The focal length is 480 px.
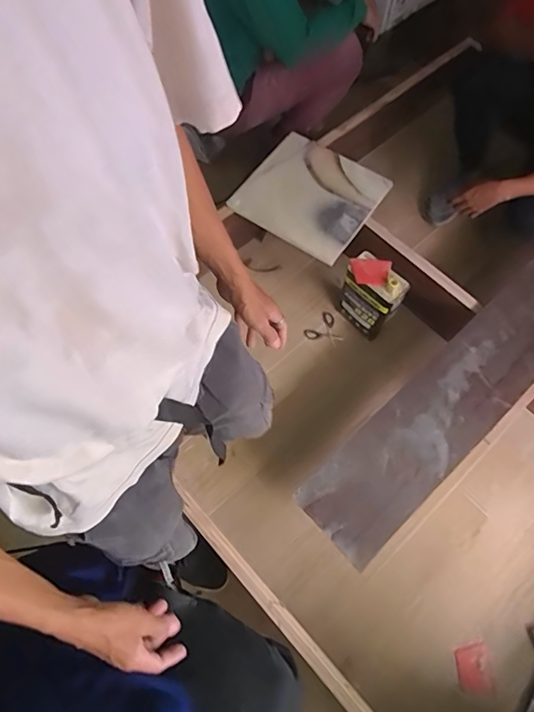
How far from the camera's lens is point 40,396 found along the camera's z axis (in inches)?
11.25

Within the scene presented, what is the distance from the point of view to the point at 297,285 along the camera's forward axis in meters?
1.632

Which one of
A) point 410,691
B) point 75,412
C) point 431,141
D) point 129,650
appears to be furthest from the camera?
point 431,141

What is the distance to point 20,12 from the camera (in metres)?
0.170

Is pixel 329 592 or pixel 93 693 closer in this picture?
pixel 93 693

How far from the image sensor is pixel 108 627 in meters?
0.495

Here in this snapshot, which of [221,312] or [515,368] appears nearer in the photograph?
[221,312]

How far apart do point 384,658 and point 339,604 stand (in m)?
0.156

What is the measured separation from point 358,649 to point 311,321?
36.72 inches

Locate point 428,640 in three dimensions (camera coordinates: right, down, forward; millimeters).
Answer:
(410, 720, 1212)

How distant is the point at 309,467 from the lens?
4.575ft

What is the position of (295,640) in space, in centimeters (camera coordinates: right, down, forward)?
(5.9, 60.1, 100.9)

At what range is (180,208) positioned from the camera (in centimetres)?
34.0

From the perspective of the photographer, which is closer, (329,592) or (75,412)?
(75,412)

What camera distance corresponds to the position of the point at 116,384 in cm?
35.8

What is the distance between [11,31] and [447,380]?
123.9 centimetres

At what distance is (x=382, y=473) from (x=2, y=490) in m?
0.929

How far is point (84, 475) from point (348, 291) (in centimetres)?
114.0

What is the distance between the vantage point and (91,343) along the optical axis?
304 millimetres

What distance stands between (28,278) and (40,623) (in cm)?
37.8

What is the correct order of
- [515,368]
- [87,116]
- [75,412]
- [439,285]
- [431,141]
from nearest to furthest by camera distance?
[87,116], [75,412], [515,368], [439,285], [431,141]

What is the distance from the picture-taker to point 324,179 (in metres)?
1.549

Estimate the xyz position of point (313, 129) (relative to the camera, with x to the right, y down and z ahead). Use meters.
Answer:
(0.163, -0.801, 1.693)
